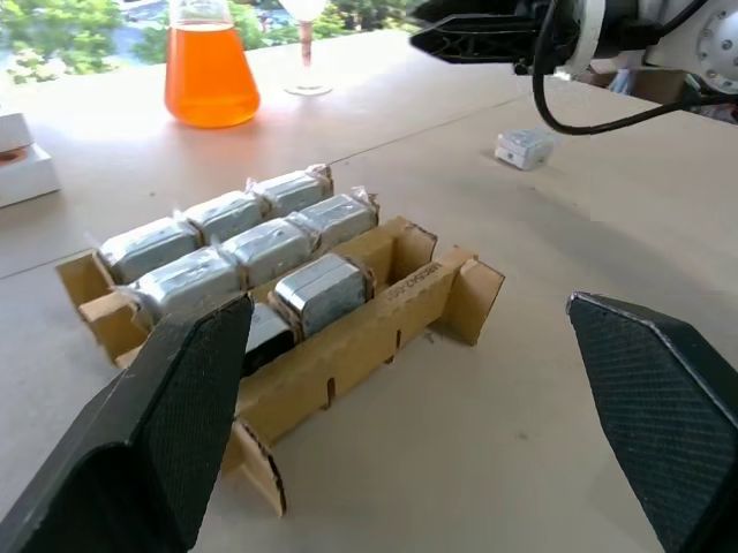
[request] Where in the image can you see the tray?
[reply] (x=398, y=304)
[request] Where in the image do you see a small pale block, and how far from the camera (in centimetres)?
[reply] (x=525, y=149), 42.5 centimetres
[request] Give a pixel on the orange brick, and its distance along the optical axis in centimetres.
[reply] no orange brick visible
[request] What's the depth of the spot at pixel (x=449, y=225) in this frame?
[reply] 34.4 centimetres
[request] I need to know which is nearer the camera, the spot at pixel (x=215, y=338) or the spot at pixel (x=506, y=110).
[reply] the spot at pixel (x=215, y=338)
